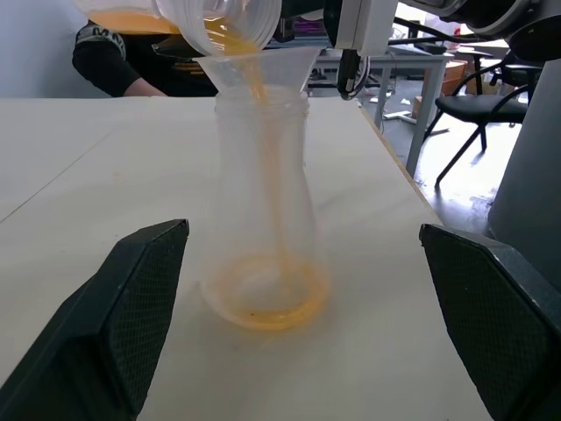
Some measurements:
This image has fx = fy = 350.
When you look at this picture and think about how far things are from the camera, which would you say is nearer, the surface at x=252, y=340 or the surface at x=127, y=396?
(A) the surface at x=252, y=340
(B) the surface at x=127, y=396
B
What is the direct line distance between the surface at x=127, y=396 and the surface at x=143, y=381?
0.2 inches.
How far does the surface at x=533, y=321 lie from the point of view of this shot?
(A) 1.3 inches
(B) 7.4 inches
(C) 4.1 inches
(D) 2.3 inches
D
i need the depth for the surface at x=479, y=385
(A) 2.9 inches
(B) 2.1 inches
A
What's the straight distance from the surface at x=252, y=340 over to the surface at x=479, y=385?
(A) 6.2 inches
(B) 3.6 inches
A
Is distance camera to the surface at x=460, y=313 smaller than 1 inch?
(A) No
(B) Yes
A
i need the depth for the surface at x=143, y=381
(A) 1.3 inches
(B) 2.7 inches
B
